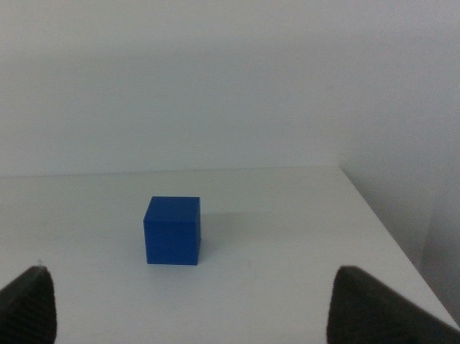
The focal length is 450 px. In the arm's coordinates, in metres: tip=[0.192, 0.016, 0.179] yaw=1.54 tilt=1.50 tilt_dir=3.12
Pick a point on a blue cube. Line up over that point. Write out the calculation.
Blue cube: pixel (172, 229)
Where the gripper would land: below the image
Offset right in the image ≈ -0.008 m
Offset up in the image ≈ 0.273 m
Image right, in the arm's axes = (cos(yaw), sin(yaw)) = (cos(1.54), sin(1.54)) = (0.031, 1.000)
Image up, in the arm's axes = (-sin(yaw), cos(yaw)) = (-1.000, 0.031)
Move = offset right × image right + offset up × image up = -0.008 × (0.031, 1.000) + 0.273 × (-1.000, 0.031) = (-0.273, 0.000) m
Goal = tip + move = (0.192, 0.016) + (-0.273, 0.000) = (-0.081, 0.016) m
Length of the move = √((-0.273)² + 0.000²) = 0.273 m
Lined up before the move (within 0.02 m)? 0.273 ≥ 0.02, so no
